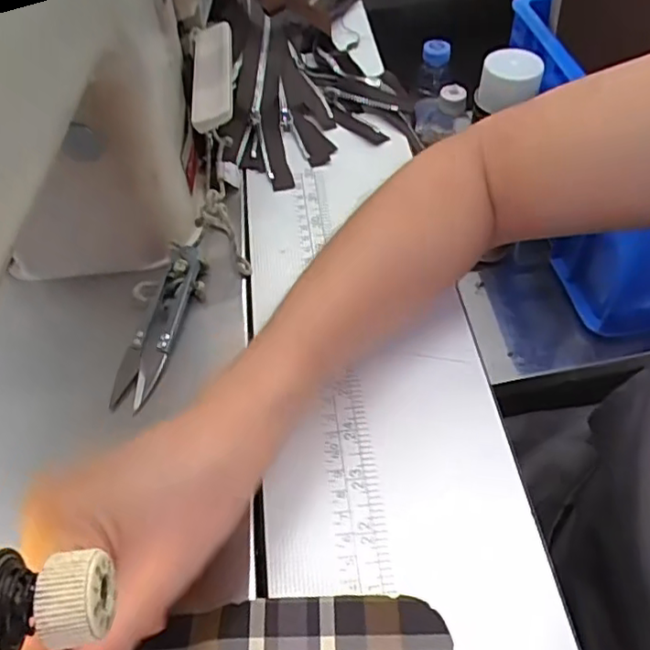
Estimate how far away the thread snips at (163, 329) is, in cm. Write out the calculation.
Endpoints: (193, 245), (115, 409)
True size ≈ 10.0 cm
Size in pixels = √((193 - 115)² + (409 - 245)²) = 182 px
Focal length ≈ 600 px
Distance from the camera = focal length × true size / size in pixels = 600 × 10.0 / 182 = 33.0 cm
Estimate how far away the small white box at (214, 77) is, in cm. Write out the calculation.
Endpoints: (211, 25), (211, 131)
True size ≈ 6.6 cm
Size in pixels = 131 - 25 = 106 px
Distance from the camera = focal length × true size / size in pixels = 600 × 6.6 / 106 = 37.4 cm
